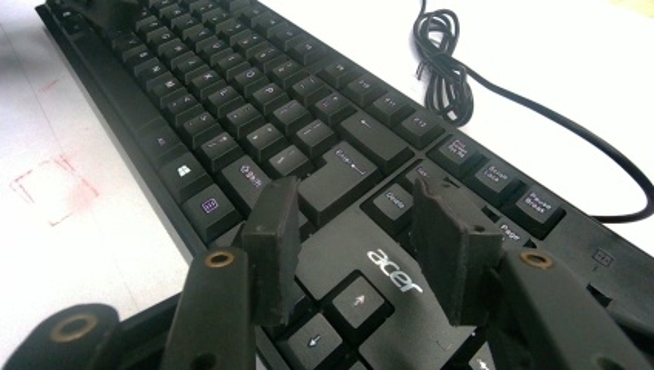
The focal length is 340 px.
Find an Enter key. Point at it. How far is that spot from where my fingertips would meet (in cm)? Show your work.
Where the fingertips would meet: pixel (352, 204), depth ≈ 11.2 cm
Enter key: pixel (347, 173), depth ≈ 14.3 cm
Ahead = object depth - fingertip depth = 14.3 - 11.2 = 3.1 cm
Right of the fingertips ≈ 0.0 cm
Down from the fingertips ≈ -1.1 cm
Total distance = √(ahead² + right² + down²) = √(3.1² + 0.0² + (-1.1)²) = 3.3 cm
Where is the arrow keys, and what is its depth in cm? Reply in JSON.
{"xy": [355, 301], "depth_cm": 11.3}
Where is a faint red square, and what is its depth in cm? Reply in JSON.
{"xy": [54, 188], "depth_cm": 16.7}
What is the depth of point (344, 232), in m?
0.13
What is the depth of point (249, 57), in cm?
19.7
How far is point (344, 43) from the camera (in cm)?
24.0
